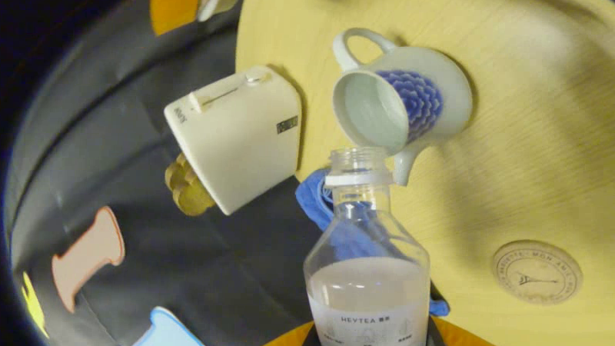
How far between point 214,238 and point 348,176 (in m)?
0.383

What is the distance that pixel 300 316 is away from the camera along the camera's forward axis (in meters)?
0.378

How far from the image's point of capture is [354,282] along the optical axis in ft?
0.272

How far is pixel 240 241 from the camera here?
0.426 meters

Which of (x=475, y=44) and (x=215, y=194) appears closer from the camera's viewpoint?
(x=475, y=44)

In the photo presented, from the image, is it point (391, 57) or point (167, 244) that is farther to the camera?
point (167, 244)

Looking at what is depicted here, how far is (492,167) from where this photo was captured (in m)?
0.154

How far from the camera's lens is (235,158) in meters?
0.313

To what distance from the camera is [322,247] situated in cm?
10.3

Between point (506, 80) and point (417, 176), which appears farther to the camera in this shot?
point (417, 176)

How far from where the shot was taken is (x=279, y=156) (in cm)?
36.8

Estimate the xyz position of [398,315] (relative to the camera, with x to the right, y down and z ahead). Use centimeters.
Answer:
(3.3, 6.3, 7.5)

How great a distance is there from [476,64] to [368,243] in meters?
0.156

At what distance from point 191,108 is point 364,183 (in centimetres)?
27.4

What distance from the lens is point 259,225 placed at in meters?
0.446

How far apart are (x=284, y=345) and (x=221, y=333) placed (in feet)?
1.197

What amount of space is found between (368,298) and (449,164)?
0.165m

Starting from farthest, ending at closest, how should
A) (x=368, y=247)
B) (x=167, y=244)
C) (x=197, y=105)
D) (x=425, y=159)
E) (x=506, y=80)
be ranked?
(x=167, y=244) > (x=197, y=105) > (x=425, y=159) > (x=506, y=80) > (x=368, y=247)

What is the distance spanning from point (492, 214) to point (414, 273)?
14.4 cm

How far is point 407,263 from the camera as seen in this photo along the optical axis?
8.6cm

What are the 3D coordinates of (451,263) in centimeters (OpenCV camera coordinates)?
(17.2, 12.1, 23.9)

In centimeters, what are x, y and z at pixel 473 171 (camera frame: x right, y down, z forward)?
(13.6, -0.7, 17.2)

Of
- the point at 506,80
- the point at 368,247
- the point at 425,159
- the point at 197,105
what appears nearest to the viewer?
the point at 368,247
